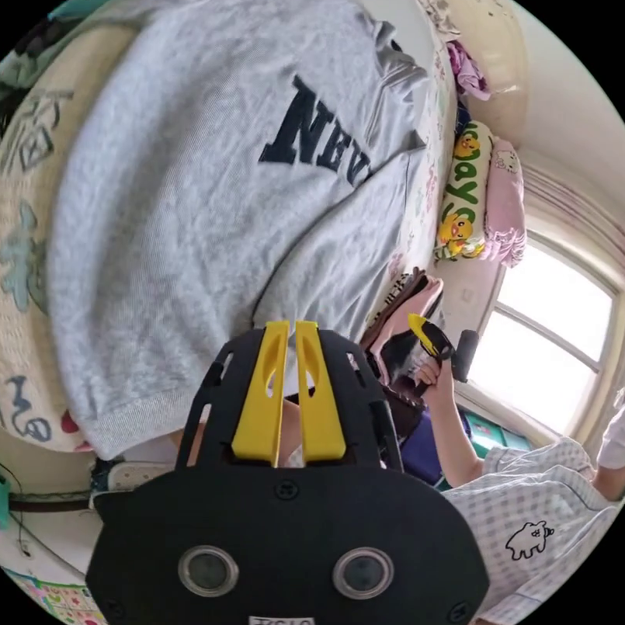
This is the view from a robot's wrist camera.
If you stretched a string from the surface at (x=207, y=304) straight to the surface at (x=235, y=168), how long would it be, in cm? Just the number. 13.0
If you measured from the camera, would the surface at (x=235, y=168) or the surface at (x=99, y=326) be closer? surface at (x=99, y=326)
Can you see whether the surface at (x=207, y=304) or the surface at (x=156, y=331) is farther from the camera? surface at (x=207, y=304)
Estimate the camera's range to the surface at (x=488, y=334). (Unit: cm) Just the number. 160.0
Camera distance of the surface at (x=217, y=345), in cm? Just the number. 21.9
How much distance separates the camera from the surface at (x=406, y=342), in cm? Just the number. 76.7
